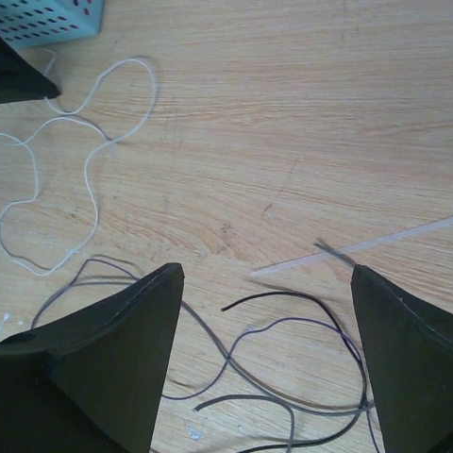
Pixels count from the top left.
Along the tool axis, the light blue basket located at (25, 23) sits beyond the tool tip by 0.35 meters.
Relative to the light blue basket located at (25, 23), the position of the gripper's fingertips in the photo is lower.
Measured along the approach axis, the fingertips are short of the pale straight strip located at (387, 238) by 0.10 meters.
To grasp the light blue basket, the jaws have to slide left.
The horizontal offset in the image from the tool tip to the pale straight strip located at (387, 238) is 0.09 meters to the right.
